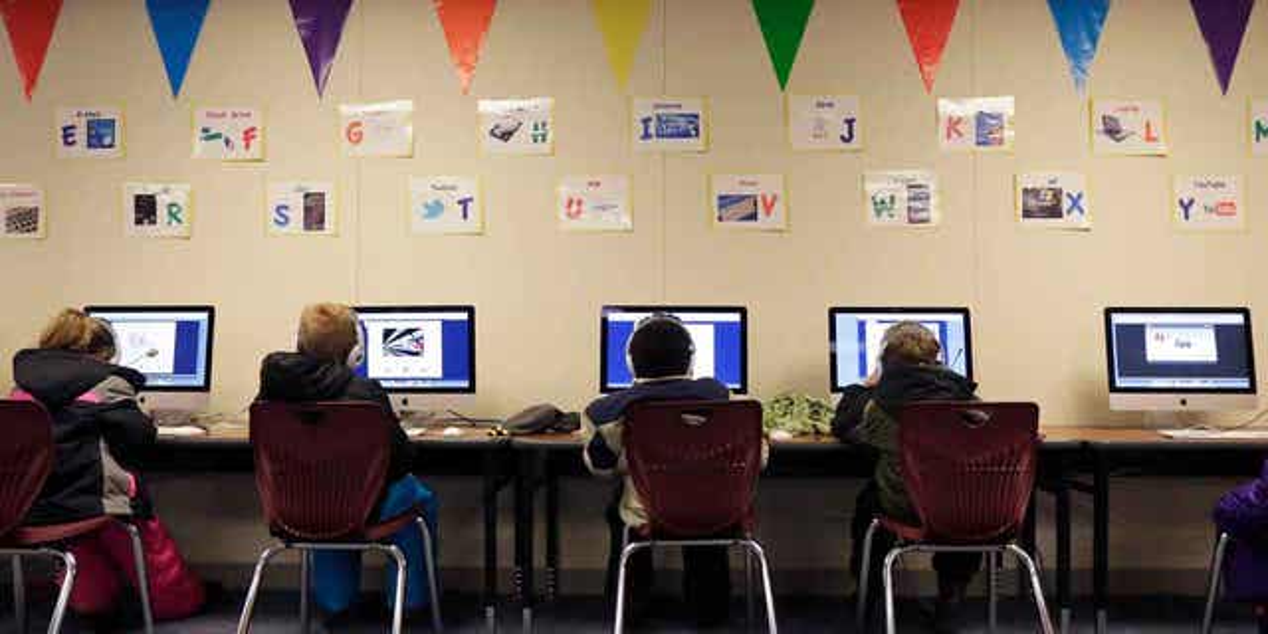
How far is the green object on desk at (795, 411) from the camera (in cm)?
323.4
